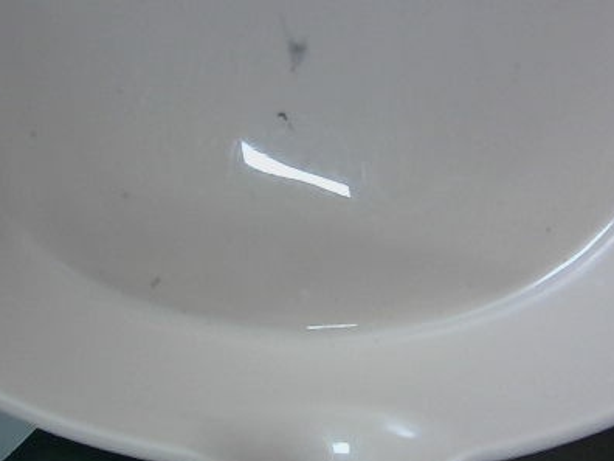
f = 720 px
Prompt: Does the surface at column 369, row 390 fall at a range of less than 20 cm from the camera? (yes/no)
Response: Yes

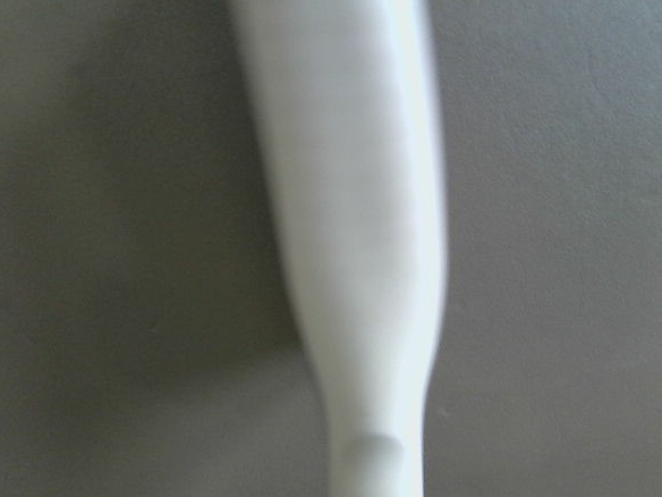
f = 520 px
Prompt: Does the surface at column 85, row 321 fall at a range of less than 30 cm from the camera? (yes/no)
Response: Yes

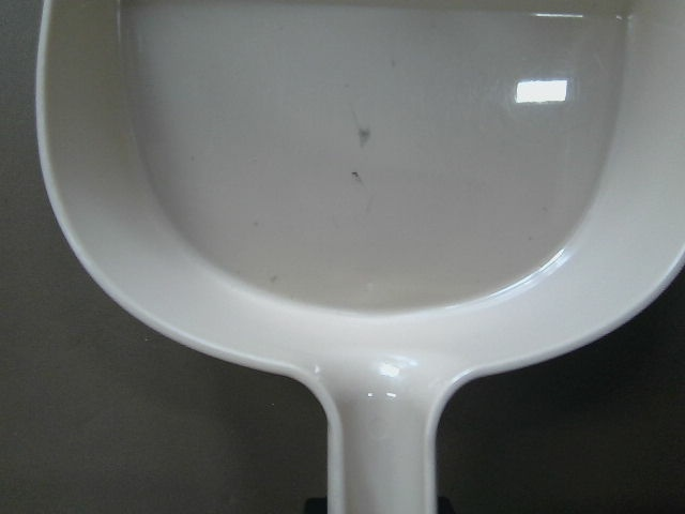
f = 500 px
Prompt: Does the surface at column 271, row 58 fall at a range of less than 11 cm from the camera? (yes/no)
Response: No

